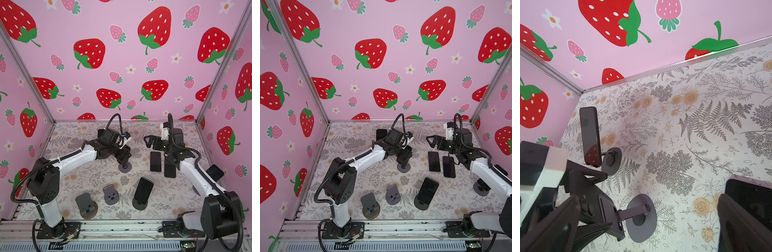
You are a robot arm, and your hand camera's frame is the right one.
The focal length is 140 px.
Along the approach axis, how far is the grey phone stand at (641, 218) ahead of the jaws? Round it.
13 centimetres
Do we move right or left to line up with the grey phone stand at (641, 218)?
left
